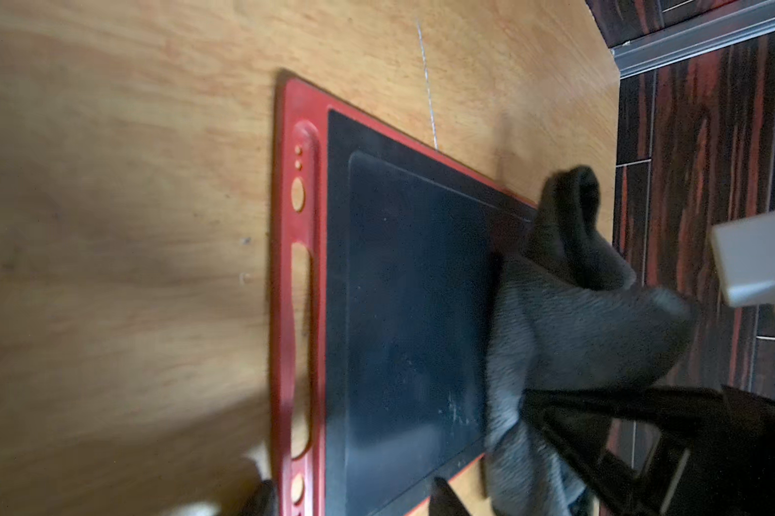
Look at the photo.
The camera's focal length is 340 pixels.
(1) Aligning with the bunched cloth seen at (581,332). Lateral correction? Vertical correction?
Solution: 4.2 inches right and 0.3 inches up
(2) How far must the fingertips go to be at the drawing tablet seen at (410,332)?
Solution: 2.5 inches
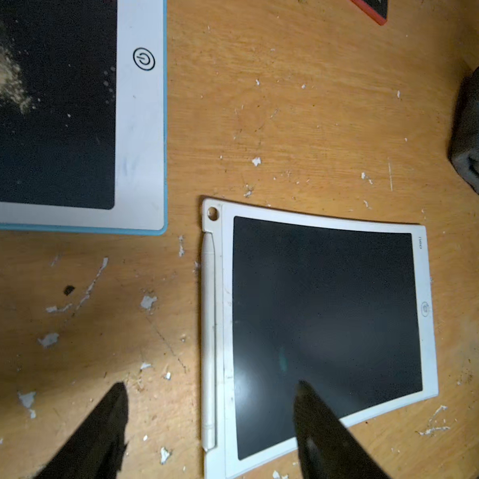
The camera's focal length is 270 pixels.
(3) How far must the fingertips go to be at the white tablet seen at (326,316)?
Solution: 5.8 inches
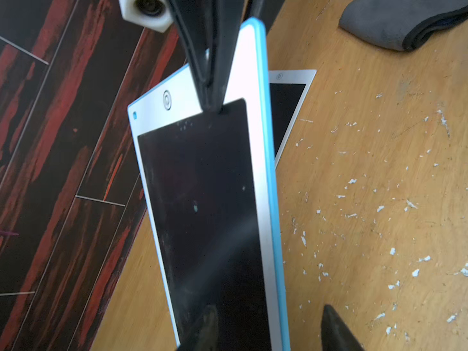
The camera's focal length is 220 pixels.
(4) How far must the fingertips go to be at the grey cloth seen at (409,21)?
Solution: 14.4 inches
